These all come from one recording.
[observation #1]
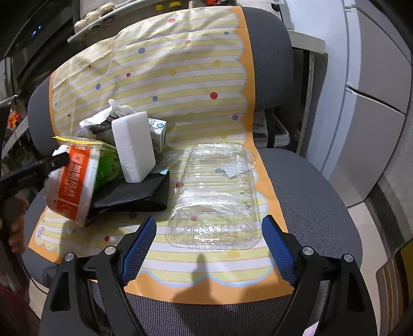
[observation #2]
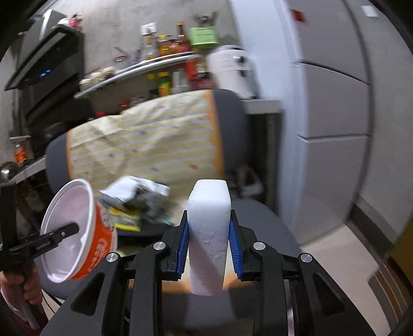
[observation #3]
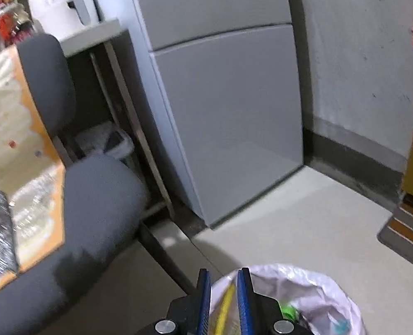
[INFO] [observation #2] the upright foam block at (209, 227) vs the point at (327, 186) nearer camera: The upright foam block at (209, 227)
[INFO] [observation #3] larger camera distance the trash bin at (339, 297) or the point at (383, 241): The point at (383, 241)
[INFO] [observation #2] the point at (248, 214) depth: 418 mm
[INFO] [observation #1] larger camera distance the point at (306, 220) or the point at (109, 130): The point at (109, 130)
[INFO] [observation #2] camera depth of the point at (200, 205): 102 mm
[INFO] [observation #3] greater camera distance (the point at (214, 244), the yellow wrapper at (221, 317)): The point at (214, 244)
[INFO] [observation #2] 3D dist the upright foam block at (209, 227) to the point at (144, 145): 426 mm
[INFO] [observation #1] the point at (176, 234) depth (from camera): 210 mm
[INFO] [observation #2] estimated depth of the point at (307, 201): 580 mm
